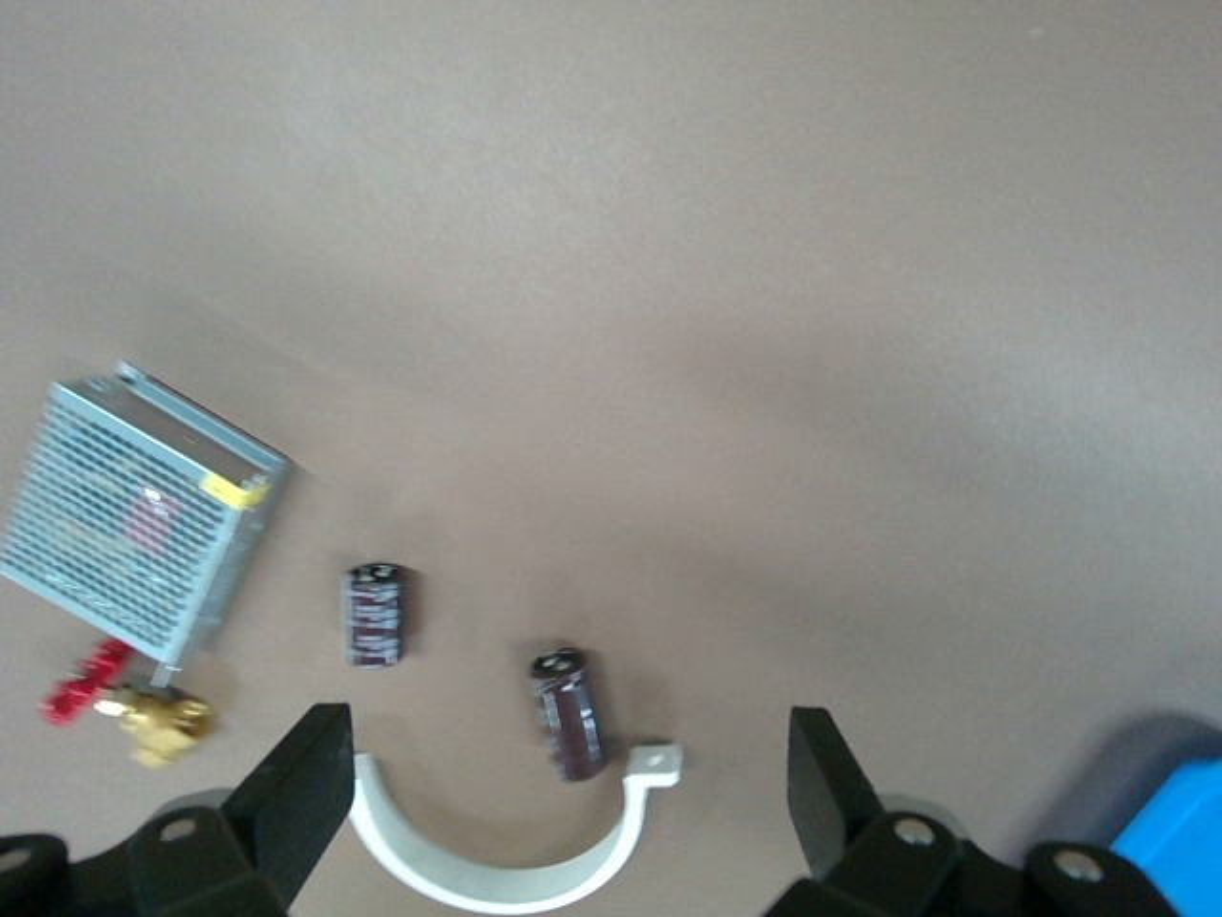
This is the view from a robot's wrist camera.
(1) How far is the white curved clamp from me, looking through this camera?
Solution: Approximately 41.5 centimetres.
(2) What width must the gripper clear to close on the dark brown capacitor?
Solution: I'd put it at 2.9 centimetres.
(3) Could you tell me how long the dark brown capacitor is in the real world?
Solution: About 6.7 centimetres, I think.
